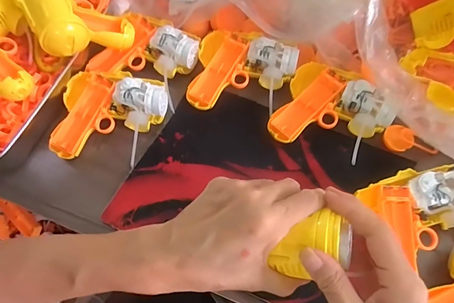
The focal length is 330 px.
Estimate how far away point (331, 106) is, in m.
0.400
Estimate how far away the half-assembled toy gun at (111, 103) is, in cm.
42.6
